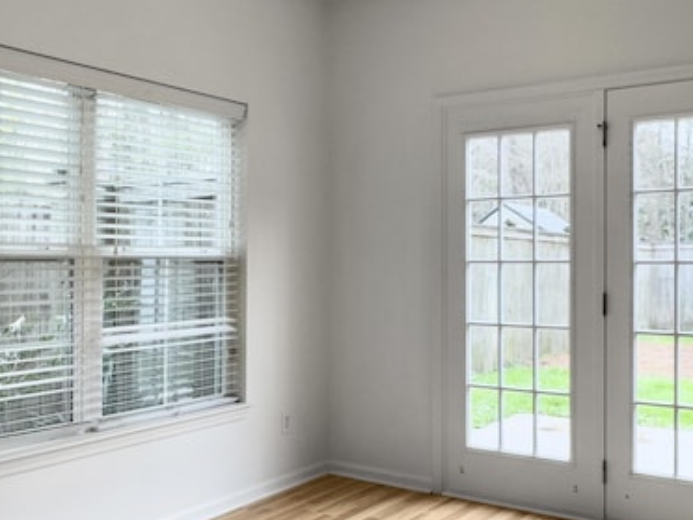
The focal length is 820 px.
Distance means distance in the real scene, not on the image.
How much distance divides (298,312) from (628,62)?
2.19 metres

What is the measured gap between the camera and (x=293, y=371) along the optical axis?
15.5 feet

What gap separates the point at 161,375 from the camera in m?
3.97

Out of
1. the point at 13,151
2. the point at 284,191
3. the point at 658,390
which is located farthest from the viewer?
the point at 284,191

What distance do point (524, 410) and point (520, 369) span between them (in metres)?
0.22

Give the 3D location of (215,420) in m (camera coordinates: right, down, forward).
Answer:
(-0.67, 0.82, 4.18)

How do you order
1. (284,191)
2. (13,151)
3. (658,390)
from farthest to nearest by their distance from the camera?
(284,191)
(658,390)
(13,151)

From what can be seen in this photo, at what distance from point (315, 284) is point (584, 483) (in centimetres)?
186

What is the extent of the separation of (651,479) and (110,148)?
295 cm

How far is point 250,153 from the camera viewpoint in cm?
443

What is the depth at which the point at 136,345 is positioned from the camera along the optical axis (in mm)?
3829

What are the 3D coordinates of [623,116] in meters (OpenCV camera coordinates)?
(1.33, -0.69, 4.00)

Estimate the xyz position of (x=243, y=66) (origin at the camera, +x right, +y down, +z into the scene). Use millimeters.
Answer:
(-549, -1024, 4406)

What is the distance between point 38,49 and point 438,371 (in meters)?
2.58

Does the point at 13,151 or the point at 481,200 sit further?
the point at 481,200

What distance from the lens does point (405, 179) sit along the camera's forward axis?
15.4ft

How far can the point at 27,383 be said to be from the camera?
11.0 feet

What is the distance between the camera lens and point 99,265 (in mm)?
3619

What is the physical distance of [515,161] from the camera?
4.33 metres

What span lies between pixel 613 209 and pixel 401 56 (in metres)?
1.52

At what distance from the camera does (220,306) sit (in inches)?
170

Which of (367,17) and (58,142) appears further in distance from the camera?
(367,17)
